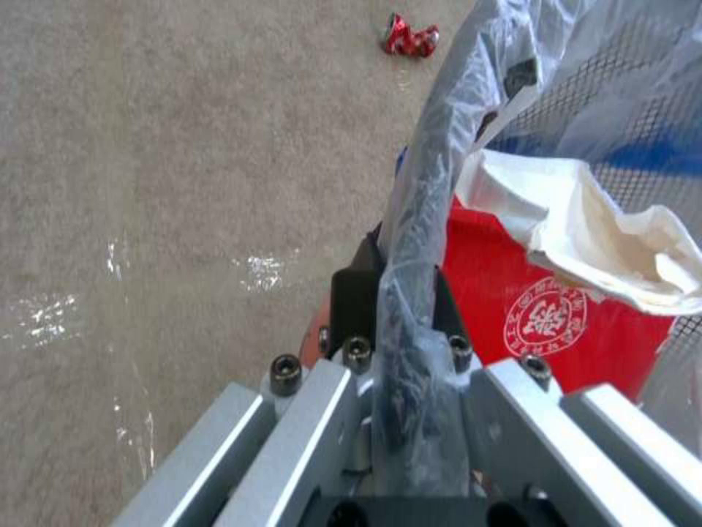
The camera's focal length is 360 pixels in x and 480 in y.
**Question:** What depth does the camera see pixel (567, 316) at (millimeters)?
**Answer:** The camera is 156 millimeters from pixel (567, 316).

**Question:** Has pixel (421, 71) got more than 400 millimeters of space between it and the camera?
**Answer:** yep

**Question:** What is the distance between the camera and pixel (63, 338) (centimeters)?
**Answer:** Maybe 37.6 centimeters.

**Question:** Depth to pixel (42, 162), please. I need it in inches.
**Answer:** 17.1 inches or so.

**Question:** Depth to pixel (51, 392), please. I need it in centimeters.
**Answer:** Its depth is about 35.6 centimeters.

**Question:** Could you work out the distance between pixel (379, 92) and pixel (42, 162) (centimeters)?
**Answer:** 55.7 centimeters or so.

